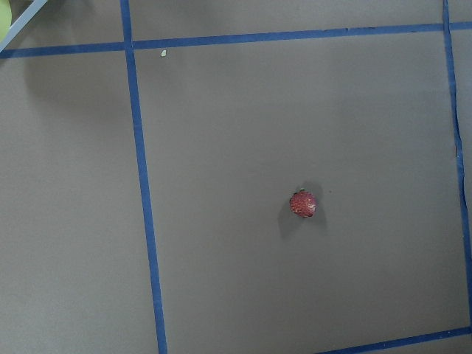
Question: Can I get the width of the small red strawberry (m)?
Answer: 0.03 metres, roughly.

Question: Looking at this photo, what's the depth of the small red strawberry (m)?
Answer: About 0.39 metres.

